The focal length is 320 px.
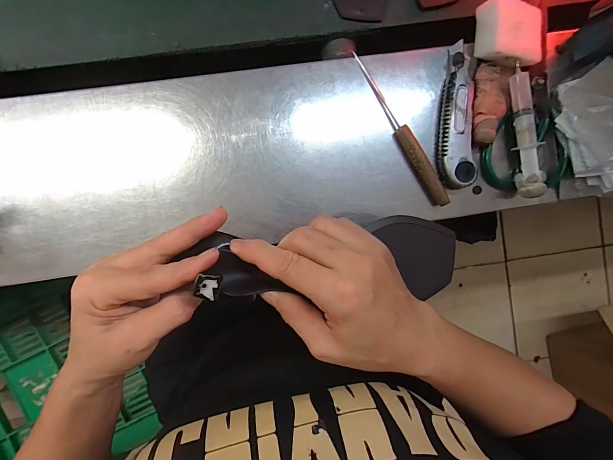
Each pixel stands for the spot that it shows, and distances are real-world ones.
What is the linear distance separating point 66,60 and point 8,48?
0.208 feet

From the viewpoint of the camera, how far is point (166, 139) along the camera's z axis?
34.8 cm

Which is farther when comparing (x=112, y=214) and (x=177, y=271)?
(x=112, y=214)

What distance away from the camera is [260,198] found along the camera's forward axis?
357 millimetres

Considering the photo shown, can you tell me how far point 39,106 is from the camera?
0.339m

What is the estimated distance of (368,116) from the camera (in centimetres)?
36.4

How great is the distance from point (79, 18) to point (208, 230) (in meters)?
0.339

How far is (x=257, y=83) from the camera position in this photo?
1.164ft

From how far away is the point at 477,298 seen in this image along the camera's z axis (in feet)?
3.946

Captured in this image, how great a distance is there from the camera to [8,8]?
13.86 inches

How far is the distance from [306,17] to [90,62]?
0.254 meters

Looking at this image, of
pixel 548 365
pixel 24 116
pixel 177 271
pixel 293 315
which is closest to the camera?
pixel 177 271

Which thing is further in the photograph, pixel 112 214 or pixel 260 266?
pixel 112 214

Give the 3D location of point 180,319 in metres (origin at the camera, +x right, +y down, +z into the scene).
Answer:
(-0.085, 0.060, 0.213)

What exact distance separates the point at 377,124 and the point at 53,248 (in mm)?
385

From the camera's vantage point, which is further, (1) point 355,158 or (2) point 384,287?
(1) point 355,158

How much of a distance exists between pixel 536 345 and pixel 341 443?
145.8cm

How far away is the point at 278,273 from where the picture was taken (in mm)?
204

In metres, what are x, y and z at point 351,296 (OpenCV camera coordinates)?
(0.026, 0.039, 0.186)

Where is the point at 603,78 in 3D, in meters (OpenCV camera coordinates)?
(0.331, -0.169, 0.353)

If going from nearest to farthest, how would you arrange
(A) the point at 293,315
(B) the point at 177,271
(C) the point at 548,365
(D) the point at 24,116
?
1. (B) the point at 177,271
2. (A) the point at 293,315
3. (D) the point at 24,116
4. (C) the point at 548,365

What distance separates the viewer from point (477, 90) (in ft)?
1.178

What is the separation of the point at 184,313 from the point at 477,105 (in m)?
0.363
